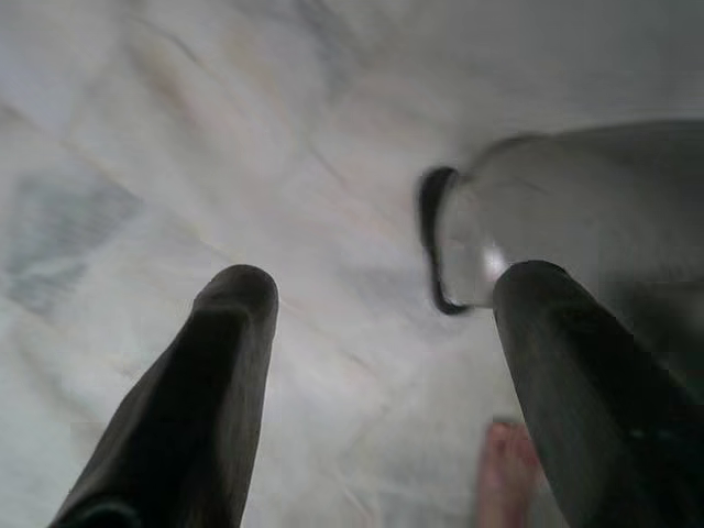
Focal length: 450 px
Prompt: What's the depth to the pale marble floor seen at x=165, y=131? (in centimeters)
Response: About 57.8 centimetres.

Prompt: Which of the spot at pixel x=570, y=332 and the spot at pixel x=12, y=365 is at the front, depth-wise?
Response: The spot at pixel x=570, y=332 is nearer.

Prompt: Need to know the nearer one: the spot at pixel x=388, y=221 or the spot at pixel x=525, y=330.
Response: The spot at pixel x=525, y=330.

Prompt: How far does the spot at pixel x=157, y=174 lie from the point of view of this shot? (in centimeters)
Response: About 58.8 centimetres from the camera.

